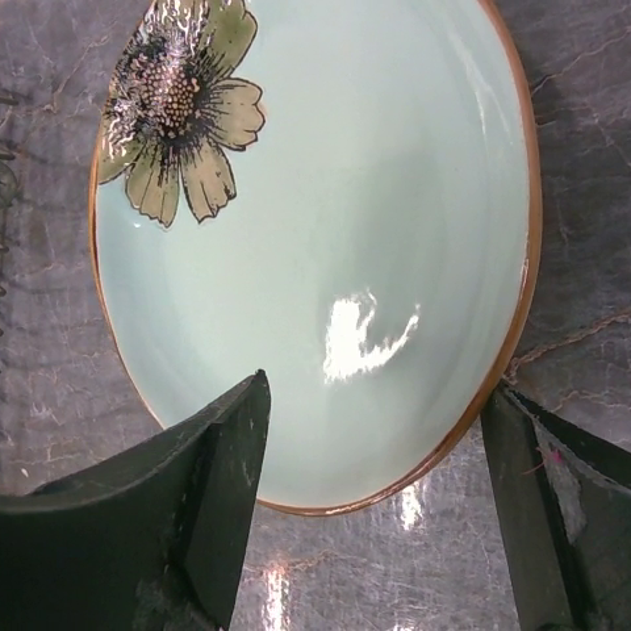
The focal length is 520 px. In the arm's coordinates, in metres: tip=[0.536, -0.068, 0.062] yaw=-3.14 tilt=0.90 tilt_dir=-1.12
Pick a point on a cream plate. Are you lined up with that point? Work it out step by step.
Cream plate: at (317, 197)
Spot straight below the gripper: (407, 374)
Error right in the picture ≈ -0.041 m
Error up in the picture ≈ 0.061 m
Picture right, in the arm's axes = (cos(yaw), sin(yaw)) = (cos(-3.14), sin(-3.14)) = (-1.000, -0.002)
Picture up, in the arm's axes = (-sin(yaw), cos(yaw)) = (0.002, -1.000)
Move = error right * picture right + error up * picture up = -0.041 * (-1.000, -0.002) + 0.061 * (0.002, -1.000) = (0.041, -0.061) m
Target = tip + move = (0.536, -0.068) + (0.041, -0.061) = (0.577, -0.129) m
Length of the move = sqrt(0.041^2 + (-0.061)^2) = 0.073 m
Lined up (within 0.02 m)? 0.073 >= 0.02, so no
